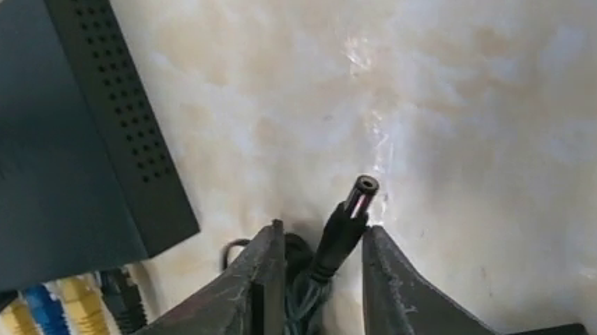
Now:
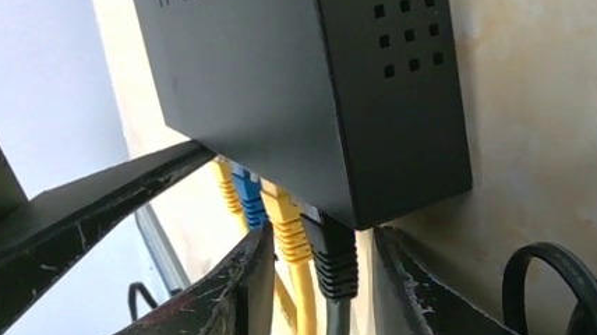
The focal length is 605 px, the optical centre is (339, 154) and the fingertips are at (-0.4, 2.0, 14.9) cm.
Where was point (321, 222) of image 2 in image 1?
[118, 289]
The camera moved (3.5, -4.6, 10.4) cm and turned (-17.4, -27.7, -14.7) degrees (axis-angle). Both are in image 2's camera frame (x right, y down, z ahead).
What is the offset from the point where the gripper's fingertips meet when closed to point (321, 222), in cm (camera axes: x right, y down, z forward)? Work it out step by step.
Match in image 1: (118, 289)
Lens distortion: small
Without the rotation = (118, 289) rotated by (17.4, 27.7, 14.7) degrees = (418, 80)
Disparity in y = 80 - 222 = -142 px
Pixels from centre = 80 - 154 = -74 px
Depth = (focal length * move down - pixels from centre * move ahead) / disparity = (605 * (-4.6) - (-74) * 10.4) / (-142) = (-2783 - (-769.6)) / (-142) = -2013.4 / (-142) = 14.2 cm
Right of the camera = (x - centre x) * depth / focal length = (321 - 339) * 14.2 / 605 = -0.4 cm
Down from the camera = (y - centre y) * depth / focal length = (222 - 154) * 14.2 / 605 = 1.6 cm
Offset = (right, down, depth) - fingertips = (-0.4, 1.6, 14.2) - (-0.4, 2.0, 14.9) = (0.0, -0.4, -0.7) cm
Between the fingers? yes
